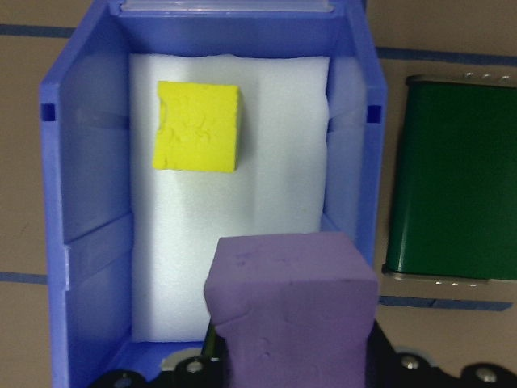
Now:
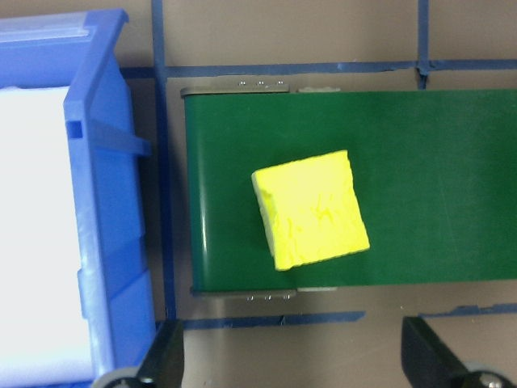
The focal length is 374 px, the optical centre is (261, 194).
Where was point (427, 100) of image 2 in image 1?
out of view
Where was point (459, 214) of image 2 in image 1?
out of view
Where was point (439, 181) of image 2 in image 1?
out of view
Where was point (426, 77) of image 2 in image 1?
out of view
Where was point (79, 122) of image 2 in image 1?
moved
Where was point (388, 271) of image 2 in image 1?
out of view
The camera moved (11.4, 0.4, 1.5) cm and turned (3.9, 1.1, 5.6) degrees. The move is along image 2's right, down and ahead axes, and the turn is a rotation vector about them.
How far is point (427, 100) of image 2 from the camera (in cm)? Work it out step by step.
Match in image 1: out of view, so can't triangulate
Depth by eye ≈ 28.4 cm
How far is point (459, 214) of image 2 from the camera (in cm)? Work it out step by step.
Match in image 1: out of view, so can't triangulate
Depth by eye ≈ 28.8 cm
